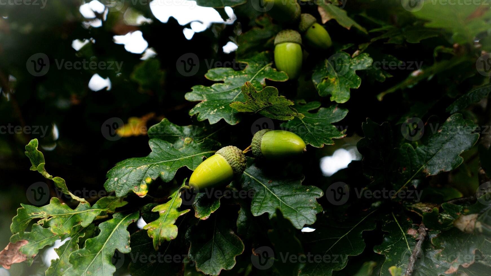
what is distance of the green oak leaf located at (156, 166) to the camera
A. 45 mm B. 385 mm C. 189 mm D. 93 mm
C
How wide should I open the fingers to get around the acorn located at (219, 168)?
15 mm
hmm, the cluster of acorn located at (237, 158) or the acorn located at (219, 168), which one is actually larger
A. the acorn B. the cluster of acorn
B
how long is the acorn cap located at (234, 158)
14 mm
